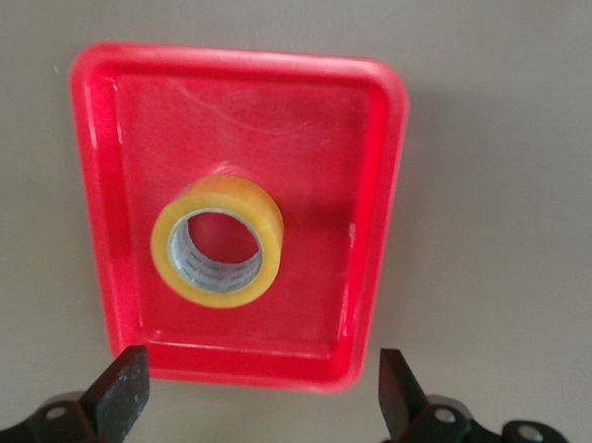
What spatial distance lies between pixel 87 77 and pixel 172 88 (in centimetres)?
6.4

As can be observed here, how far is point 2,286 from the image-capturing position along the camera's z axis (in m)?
0.42

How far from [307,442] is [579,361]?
331 mm

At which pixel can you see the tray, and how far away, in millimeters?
(372, 224), 355 millimeters

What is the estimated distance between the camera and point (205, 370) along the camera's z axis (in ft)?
1.40

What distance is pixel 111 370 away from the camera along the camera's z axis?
0.13 m

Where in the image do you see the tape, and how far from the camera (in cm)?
[218, 241], 39.1 cm

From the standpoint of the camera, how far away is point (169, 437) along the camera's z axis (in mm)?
509

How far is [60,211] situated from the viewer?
0.39 meters

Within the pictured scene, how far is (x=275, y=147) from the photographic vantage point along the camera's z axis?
351 millimetres

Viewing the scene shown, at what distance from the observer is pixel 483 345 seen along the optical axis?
1.411 feet

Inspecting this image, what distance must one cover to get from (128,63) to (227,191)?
0.13 meters

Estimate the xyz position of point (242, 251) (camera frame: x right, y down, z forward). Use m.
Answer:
(-0.053, 0.030, 0.394)

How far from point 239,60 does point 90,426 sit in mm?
269

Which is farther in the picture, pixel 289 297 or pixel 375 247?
pixel 289 297

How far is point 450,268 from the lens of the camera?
393 millimetres

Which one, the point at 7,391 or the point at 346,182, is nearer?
the point at 346,182

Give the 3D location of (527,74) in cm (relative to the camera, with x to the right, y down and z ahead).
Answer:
(18.9, -12.0, 31.8)

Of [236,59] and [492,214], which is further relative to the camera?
[492,214]
